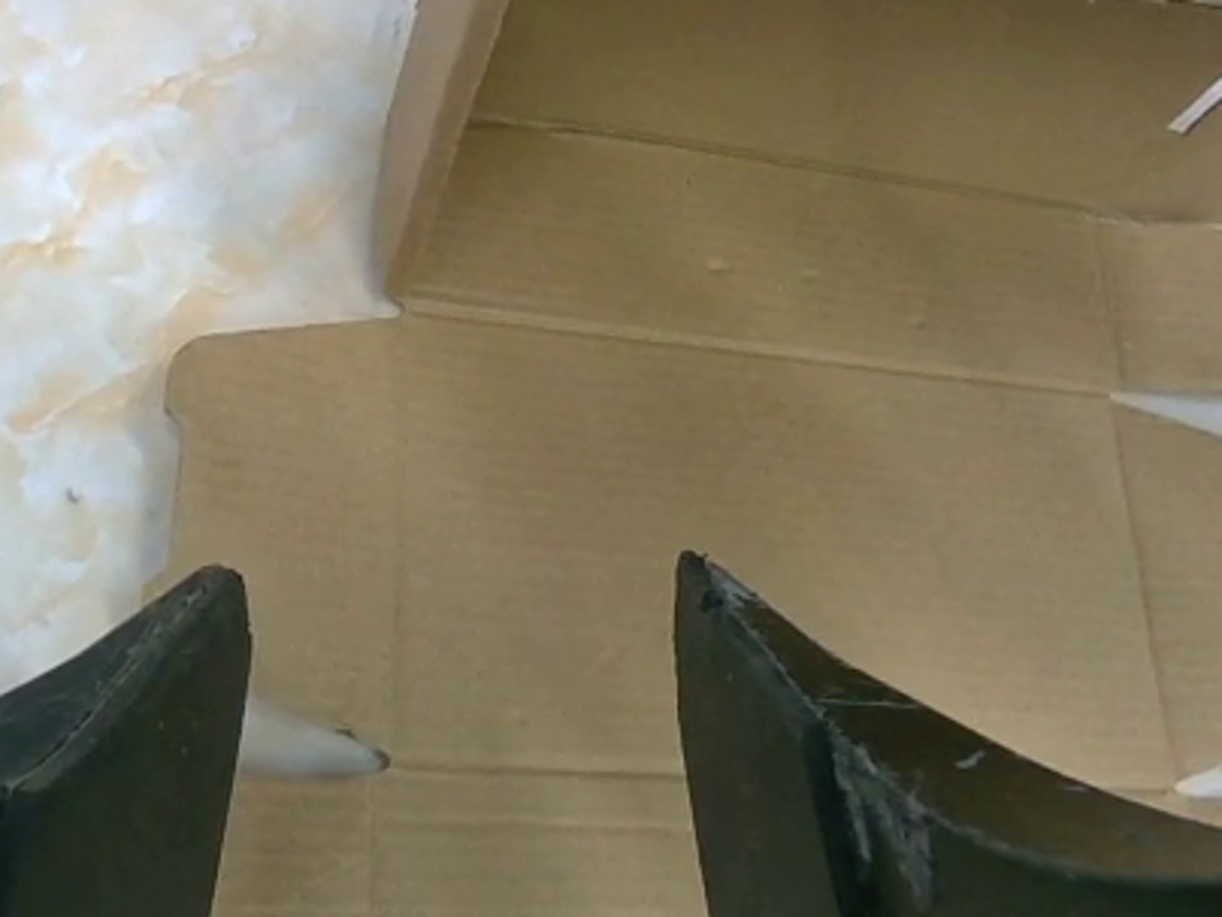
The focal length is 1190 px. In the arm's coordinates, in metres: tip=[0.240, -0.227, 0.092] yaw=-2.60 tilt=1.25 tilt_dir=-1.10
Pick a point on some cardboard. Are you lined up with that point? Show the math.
Cardboard: pixel (812, 167)
Where the gripper would land, going straight down: (366, 691)
Gap right in the image: about 0.102 m
Gap up in the image: about 0.127 m
Image right, in the arm's axes = (cos(yaw), sin(yaw)) = (cos(-2.60), sin(-2.60)) = (-0.857, -0.516)
Image up, in the arm's axes = (-sin(yaw), cos(yaw)) = (0.516, -0.857)
Move = gap right * image right + gap up * image up = 0.102 * (-0.857, -0.516) + 0.127 * (0.516, -0.857) = (-0.022, -0.161) m
Target = tip + move = (0.240, -0.227) + (-0.022, -0.161) = (0.218, -0.388) m
Length of the move = sqrt((-0.022)^2 + (-0.161)^2) = 0.162 m
Lined up (within 0.02 m)? 0.162 >= 0.02, so no
